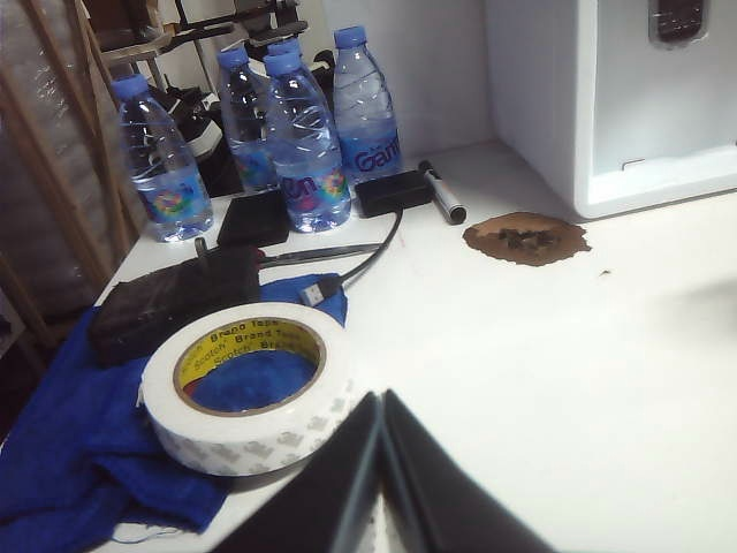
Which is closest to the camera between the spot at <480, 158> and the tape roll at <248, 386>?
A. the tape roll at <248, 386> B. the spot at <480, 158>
A
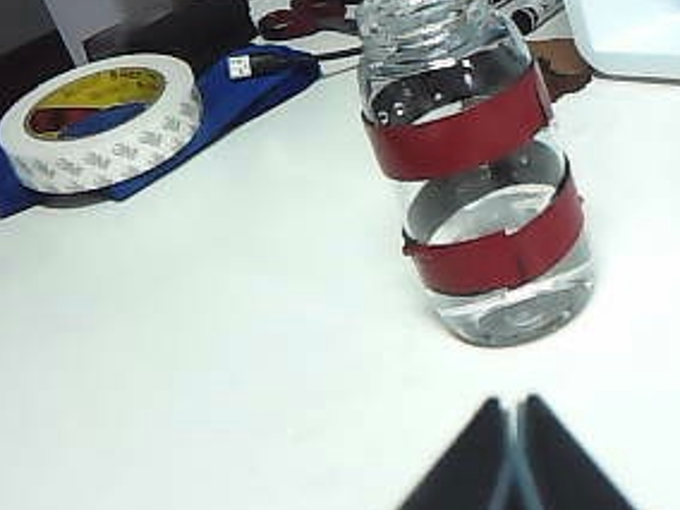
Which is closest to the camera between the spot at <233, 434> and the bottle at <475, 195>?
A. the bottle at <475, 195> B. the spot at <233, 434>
A
